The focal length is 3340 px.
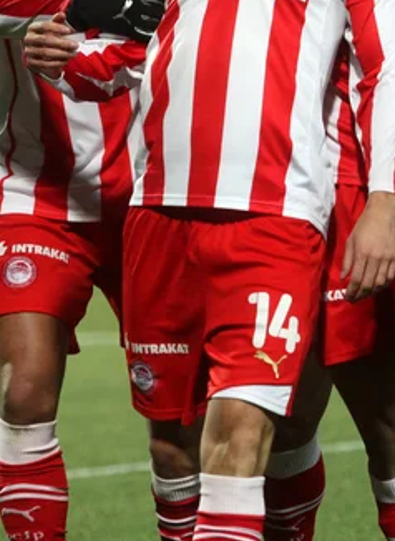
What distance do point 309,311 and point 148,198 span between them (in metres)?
0.55

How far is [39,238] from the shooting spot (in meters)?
8.43

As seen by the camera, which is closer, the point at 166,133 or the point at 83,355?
the point at 166,133

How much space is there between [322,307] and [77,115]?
4.58 ft

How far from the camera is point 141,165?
7.39m

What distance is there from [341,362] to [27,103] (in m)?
1.51

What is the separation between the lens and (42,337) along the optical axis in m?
8.18

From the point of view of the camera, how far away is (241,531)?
6589 mm

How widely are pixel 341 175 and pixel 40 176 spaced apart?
4.23ft

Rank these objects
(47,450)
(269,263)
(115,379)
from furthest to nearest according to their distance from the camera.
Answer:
1. (115,379)
2. (47,450)
3. (269,263)

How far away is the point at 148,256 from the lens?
7253 mm

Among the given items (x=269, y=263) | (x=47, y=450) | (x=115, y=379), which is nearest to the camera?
(x=269, y=263)

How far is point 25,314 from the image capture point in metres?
8.21

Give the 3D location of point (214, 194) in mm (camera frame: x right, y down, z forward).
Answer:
(37, -158, 7010)

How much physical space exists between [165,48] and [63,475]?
1.38 m

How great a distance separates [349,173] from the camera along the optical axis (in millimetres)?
7490

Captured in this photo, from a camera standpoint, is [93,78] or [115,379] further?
[115,379]

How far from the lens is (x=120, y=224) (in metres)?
8.56

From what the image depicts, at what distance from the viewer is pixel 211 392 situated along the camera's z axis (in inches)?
268

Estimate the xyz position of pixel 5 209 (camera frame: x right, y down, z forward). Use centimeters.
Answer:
(-49, -16, 857)

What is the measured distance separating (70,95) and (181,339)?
2.65 ft

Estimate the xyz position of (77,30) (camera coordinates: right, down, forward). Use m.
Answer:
(-0.28, -0.55, 7.71)
